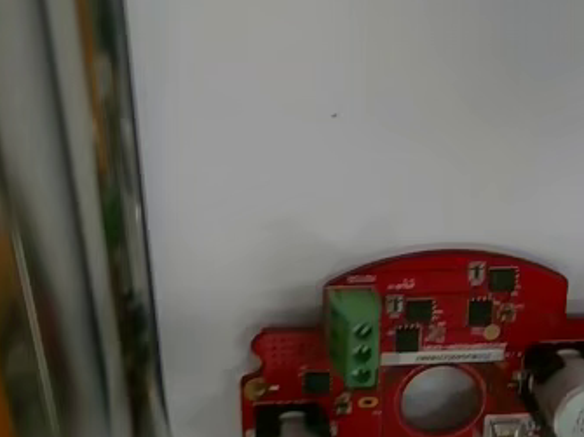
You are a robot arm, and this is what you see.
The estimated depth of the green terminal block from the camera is 0.137 metres.
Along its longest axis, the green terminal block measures 0.020 metres.
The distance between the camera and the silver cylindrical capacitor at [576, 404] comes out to 0.139 metres.
